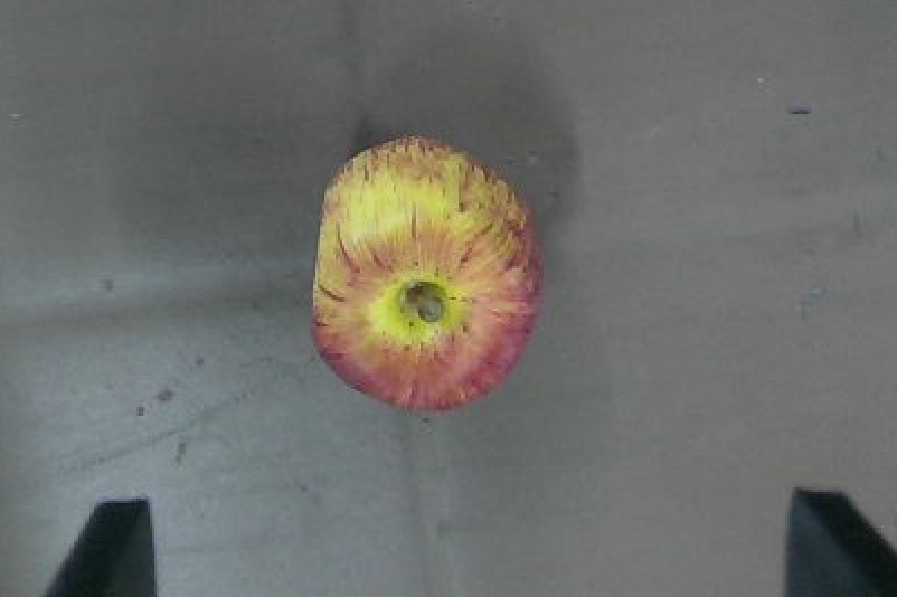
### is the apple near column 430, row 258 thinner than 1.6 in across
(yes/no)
No

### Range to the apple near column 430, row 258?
Around 10.5 in

